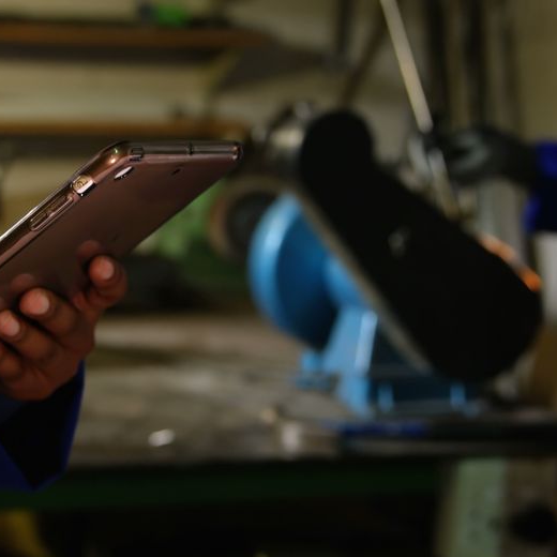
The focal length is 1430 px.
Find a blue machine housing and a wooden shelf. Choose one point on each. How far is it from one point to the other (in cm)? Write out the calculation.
Blue machine housing: pixel (336, 324), depth ≈ 150.8 cm
Wooden shelf: pixel (54, 34), depth ≈ 253.8 cm
Offset across the image ≈ 60.9 cm
Depth offset = 253.8 - 150.8 = 103.0 cm
Straight-line distance = sqrt(offset across the image^2 + depth offset^2) = sqrt(60.9^2 + 103.0^2) = 119.7 cm
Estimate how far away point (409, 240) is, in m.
1.253
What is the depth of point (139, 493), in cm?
124.2
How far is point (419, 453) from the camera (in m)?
1.255
